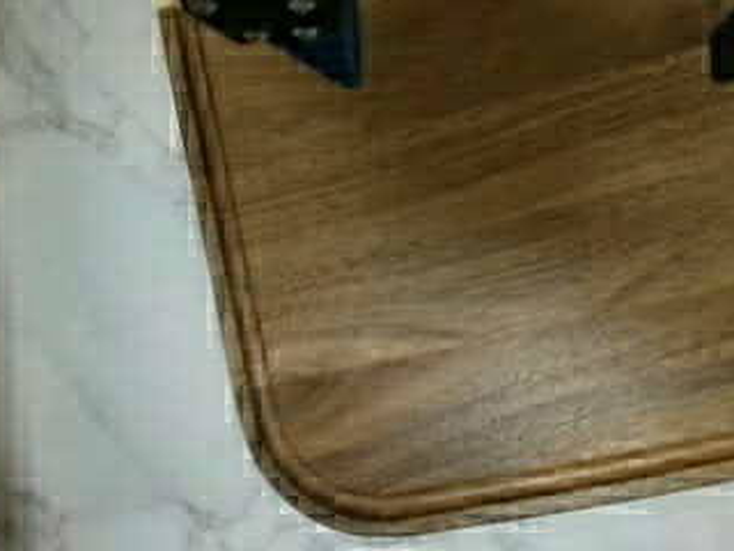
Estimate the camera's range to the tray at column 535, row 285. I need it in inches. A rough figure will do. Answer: Estimated at 10 in.
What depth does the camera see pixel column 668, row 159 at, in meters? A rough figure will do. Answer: About 0.25 m from the camera.
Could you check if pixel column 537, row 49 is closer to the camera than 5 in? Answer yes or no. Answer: No
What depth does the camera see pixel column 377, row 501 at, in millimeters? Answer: 265 mm or so.
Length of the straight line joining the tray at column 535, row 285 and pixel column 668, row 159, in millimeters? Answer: Approximately 66 mm.
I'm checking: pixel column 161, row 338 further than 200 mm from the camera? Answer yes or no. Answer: Yes
